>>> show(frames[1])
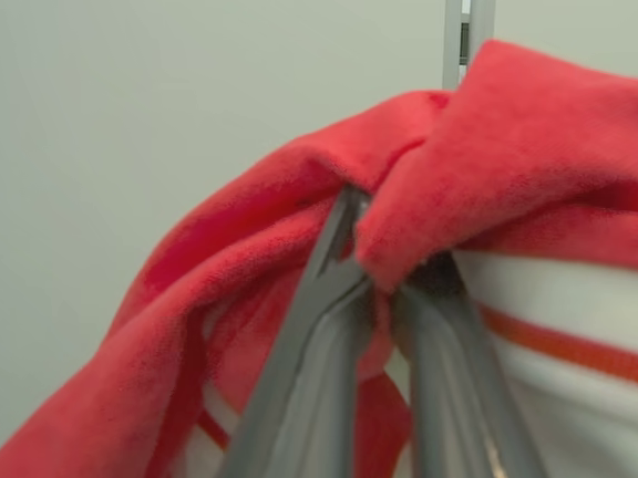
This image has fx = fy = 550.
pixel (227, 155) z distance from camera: 74.5 cm
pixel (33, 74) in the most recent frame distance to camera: 64.6 cm
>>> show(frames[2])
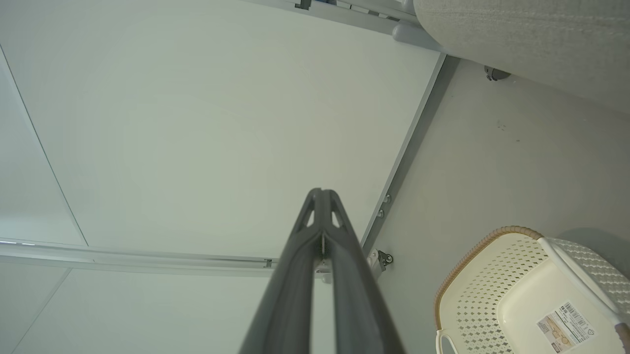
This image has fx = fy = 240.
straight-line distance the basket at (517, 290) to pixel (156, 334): 101.8 cm
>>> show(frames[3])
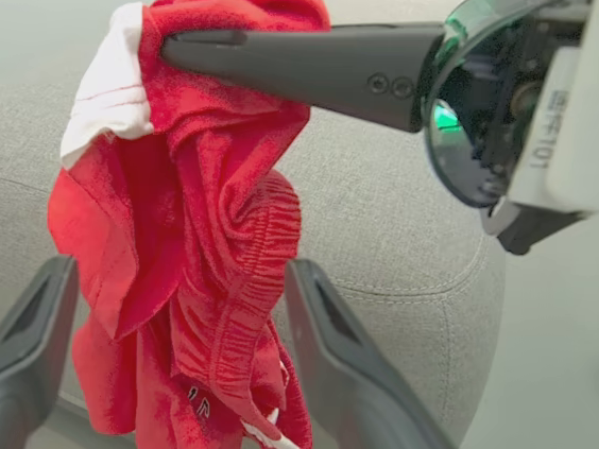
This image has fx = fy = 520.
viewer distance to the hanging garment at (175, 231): 17.2 cm
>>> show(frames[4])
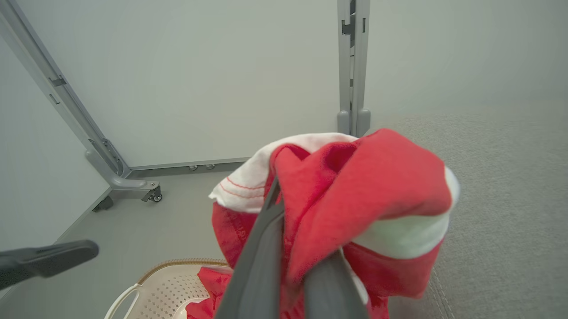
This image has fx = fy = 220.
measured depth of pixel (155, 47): 66.6 cm
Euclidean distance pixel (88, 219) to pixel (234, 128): 72.3 cm
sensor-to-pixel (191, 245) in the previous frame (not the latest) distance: 16.9 cm
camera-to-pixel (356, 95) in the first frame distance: 77.2 cm
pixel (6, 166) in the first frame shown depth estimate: 67.0 cm
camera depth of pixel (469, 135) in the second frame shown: 66.6 cm
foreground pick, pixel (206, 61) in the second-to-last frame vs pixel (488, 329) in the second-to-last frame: pixel (206, 61) in the second-to-last frame
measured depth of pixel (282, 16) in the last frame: 59.4 cm
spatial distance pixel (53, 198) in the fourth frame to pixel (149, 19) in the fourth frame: 65.1 cm
